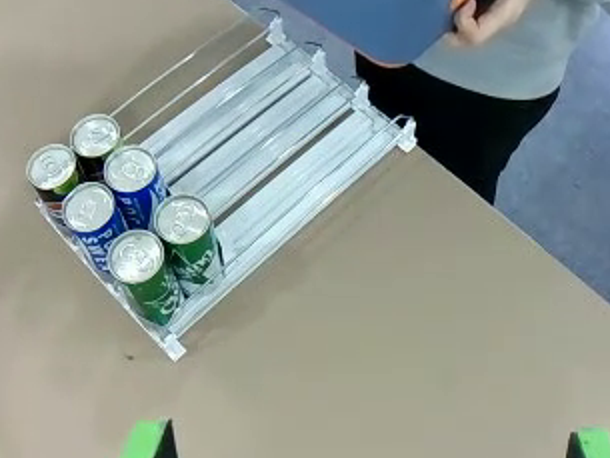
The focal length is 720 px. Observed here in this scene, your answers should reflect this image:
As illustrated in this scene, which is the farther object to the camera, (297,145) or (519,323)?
(297,145)

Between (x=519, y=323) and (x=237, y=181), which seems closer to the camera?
(x=519, y=323)

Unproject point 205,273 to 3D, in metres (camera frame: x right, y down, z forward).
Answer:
(-0.099, 0.043, 0.705)

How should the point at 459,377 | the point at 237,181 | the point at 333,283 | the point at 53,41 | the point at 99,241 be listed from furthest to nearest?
the point at 53,41, the point at 237,181, the point at 333,283, the point at 459,377, the point at 99,241

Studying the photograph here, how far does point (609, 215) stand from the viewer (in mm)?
1807

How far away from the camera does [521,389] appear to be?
715mm

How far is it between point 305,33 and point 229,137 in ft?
4.273

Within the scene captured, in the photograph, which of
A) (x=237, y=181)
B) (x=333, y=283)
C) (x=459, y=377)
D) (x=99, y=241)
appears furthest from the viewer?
(x=237, y=181)

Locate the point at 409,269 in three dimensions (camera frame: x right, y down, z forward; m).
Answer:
(0.113, 0.043, 0.777)

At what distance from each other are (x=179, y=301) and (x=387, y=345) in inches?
8.62

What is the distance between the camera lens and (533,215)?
1.809 meters

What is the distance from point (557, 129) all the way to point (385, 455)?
1.474 m

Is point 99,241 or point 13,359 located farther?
point 13,359

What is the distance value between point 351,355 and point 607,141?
1.470 meters

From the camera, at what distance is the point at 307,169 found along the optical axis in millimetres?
828

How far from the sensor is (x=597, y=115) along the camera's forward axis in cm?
194.3

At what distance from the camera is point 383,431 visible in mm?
699

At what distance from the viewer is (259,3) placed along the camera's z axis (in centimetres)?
210.1

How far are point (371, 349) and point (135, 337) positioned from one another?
9.80 inches

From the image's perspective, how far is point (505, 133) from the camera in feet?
3.469

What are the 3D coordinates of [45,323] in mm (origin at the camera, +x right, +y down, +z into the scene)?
(-286, 101, 752)

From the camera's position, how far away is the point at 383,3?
0.557 metres

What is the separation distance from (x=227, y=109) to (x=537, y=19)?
383 millimetres
